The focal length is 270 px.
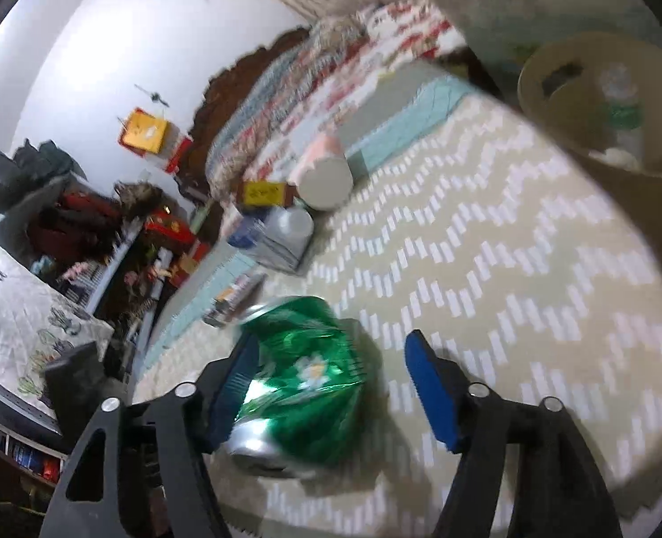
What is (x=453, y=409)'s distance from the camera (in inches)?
2.53

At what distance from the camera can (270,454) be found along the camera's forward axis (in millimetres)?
91

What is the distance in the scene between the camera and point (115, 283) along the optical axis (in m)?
1.436

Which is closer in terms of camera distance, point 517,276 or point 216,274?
point 517,276

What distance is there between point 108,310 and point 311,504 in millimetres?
1763

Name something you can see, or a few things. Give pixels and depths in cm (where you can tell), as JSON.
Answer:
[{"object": "pale paper cup", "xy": [324, 178], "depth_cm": 24.2}, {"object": "tan bin", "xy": [598, 117]}]

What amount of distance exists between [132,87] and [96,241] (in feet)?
4.430

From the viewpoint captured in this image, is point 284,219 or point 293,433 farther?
point 284,219

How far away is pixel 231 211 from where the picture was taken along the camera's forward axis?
1.077m

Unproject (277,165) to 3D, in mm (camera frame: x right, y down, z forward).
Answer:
(-181, -350, 872)

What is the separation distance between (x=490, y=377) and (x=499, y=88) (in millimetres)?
569

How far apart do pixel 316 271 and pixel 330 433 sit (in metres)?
0.142

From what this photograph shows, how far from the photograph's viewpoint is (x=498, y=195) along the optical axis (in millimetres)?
130

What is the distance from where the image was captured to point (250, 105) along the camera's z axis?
1688 mm

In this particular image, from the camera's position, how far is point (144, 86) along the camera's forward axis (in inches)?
60.01

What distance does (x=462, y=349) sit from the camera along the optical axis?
110mm

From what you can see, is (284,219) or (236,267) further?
(236,267)

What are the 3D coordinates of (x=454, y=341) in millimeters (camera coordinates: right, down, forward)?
(57, 33, 115)
